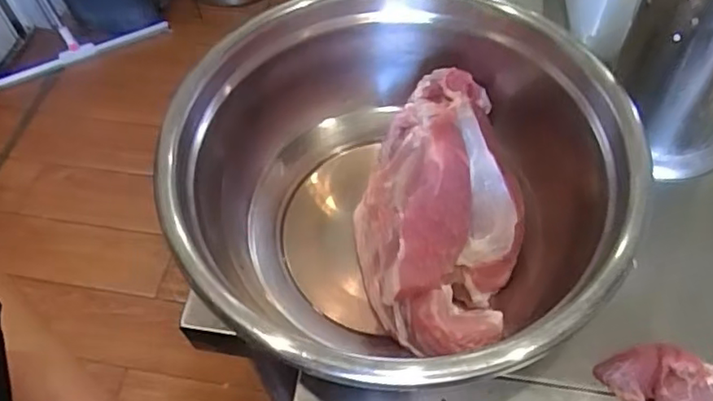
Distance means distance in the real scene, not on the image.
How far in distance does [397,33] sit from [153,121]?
110.2 centimetres

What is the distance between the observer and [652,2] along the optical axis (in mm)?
430

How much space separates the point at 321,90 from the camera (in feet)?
1.613

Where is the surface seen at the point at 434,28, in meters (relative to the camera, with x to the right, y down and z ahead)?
(0.057, -0.127, 0.454)

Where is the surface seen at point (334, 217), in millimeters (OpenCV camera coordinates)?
(-17, 13, 482)

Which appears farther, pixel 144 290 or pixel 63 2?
pixel 63 2

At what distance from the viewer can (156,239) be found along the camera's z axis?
4.341 feet

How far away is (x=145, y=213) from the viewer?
1.348m

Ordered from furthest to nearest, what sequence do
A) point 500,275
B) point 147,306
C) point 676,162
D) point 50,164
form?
point 50,164 > point 147,306 > point 676,162 > point 500,275

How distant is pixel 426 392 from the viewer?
0.401 meters

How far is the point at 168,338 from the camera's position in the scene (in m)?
1.216

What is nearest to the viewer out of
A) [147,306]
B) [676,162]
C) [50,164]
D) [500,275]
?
[500,275]

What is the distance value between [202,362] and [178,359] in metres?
0.049

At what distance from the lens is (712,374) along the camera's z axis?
1.263 feet

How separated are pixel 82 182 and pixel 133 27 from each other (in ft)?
1.331

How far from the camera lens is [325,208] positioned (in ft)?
1.579

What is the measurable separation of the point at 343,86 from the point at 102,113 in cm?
113.6

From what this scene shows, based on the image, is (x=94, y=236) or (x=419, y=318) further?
(x=94, y=236)

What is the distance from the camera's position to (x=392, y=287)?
1.190 ft

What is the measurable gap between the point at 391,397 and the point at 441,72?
0.231 meters

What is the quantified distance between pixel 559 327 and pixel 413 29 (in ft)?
0.817

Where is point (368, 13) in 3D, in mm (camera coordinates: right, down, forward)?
(9, -136, 448)

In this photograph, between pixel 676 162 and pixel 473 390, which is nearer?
pixel 473 390
